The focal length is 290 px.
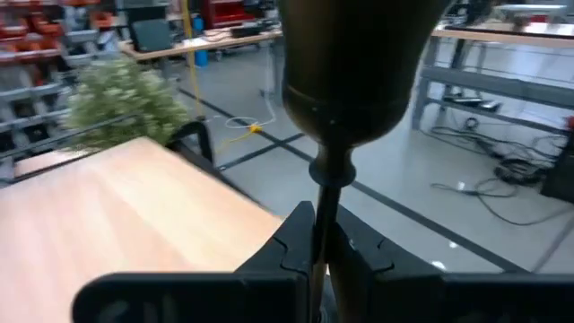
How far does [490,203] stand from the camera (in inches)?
67.23

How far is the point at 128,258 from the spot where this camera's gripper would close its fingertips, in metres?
0.177

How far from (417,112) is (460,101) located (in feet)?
1.139

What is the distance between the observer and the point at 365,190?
6.066ft

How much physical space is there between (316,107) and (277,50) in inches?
118.96

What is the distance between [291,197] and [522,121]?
1823 millimetres

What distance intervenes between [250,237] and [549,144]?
281.3 cm

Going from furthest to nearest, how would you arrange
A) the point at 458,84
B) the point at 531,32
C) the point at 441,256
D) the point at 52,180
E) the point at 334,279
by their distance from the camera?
the point at 458,84 → the point at 531,32 → the point at 441,256 → the point at 52,180 → the point at 334,279

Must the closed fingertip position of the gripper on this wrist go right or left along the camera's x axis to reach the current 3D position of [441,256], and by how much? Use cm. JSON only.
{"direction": "right", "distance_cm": 73.2}

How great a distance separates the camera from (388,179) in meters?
1.937

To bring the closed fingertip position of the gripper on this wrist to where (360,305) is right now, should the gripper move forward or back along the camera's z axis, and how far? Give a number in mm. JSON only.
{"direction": "back", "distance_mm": 44}

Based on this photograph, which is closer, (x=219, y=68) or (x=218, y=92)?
(x=218, y=92)

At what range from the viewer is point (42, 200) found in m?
0.275

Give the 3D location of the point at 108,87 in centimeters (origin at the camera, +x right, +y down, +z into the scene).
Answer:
(-26.2, -11.0, 41.7)

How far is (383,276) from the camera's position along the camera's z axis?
0.056 metres

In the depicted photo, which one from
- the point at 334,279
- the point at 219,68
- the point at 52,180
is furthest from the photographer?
the point at 219,68

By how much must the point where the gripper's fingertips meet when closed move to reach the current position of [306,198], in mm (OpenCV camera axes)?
(100, 202, 1686)

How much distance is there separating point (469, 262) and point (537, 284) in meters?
1.622

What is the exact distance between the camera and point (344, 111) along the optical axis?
2.55 inches

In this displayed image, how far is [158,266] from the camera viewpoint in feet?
0.686

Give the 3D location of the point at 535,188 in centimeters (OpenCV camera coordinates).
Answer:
(156.2, 16.3, 181.2)

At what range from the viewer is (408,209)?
5.515 feet

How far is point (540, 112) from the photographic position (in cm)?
222.8

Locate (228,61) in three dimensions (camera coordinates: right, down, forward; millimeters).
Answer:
(-983, -1658, 4723)

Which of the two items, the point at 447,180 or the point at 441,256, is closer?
the point at 441,256

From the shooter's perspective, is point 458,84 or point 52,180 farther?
point 458,84

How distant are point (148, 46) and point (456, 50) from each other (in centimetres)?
242.5
